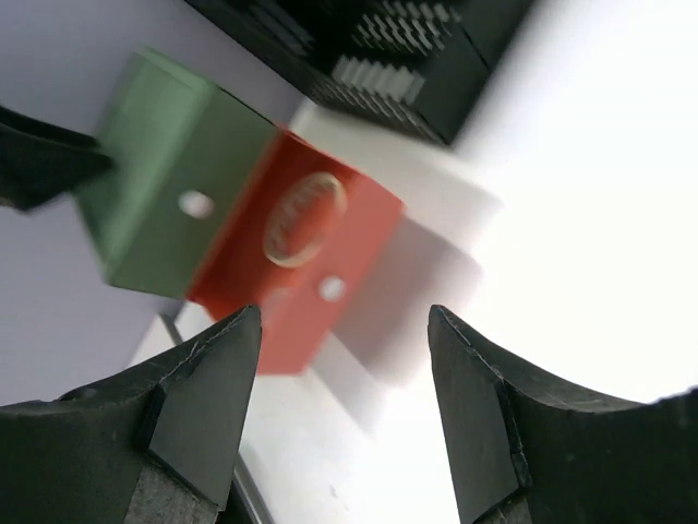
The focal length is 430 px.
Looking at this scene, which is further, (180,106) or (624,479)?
(180,106)

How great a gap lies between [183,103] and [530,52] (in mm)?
332

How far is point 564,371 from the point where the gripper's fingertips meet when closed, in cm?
24.9

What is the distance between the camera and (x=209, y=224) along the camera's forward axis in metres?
0.396

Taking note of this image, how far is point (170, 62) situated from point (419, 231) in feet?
0.964

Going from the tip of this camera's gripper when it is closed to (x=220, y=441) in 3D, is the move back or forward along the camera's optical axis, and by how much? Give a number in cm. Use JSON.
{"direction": "back", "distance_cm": 4.3}

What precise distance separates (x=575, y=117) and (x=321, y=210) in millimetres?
247

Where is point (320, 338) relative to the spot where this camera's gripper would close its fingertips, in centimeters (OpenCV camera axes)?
(-2.8, 5.1, 22.7)

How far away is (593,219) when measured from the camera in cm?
34.2

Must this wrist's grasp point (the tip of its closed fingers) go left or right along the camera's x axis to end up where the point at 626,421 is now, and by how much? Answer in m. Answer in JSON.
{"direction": "right", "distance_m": 0.032}

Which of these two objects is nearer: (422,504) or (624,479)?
(624,479)

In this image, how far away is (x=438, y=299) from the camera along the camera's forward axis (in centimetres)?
41.0

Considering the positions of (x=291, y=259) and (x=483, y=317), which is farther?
(x=291, y=259)

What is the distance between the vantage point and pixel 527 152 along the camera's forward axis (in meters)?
0.395

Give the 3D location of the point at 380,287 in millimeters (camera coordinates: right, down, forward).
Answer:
(24, 30, 457)

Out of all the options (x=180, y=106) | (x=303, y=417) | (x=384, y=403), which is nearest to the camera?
(x=180, y=106)

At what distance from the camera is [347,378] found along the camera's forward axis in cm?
45.1

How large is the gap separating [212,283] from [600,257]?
356 millimetres

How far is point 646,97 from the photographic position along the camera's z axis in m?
0.343

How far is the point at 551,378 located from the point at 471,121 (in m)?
0.404

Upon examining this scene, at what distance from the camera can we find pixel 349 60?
59.1 centimetres

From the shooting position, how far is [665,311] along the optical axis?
0.971ft

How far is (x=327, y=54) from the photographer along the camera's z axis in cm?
58.6

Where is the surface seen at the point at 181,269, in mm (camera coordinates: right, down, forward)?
(-166, 9, 403)

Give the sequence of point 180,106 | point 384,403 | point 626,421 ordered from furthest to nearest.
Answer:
point 384,403 > point 180,106 > point 626,421

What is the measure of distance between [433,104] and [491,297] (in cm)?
18.3

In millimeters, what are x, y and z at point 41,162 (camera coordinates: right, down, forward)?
(-263, -81, 353)
